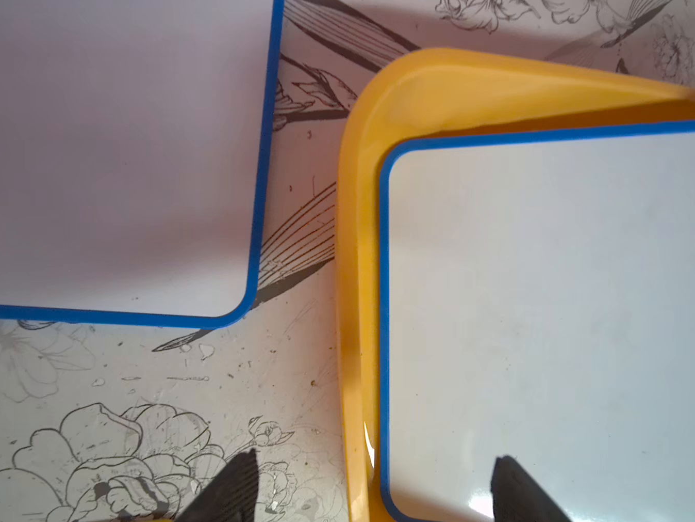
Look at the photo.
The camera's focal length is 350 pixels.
Query: Suppose you stand behind the camera facing the same way. Which shoulder, right or left, is the blue-edged whiteboard located at (648,324) closer to?
Result: Right.
Query: To slide the blue-edged whiteboard located at (648,324) away from the centre of the photo, which side of it should you push on, left or right?
Result: Left.
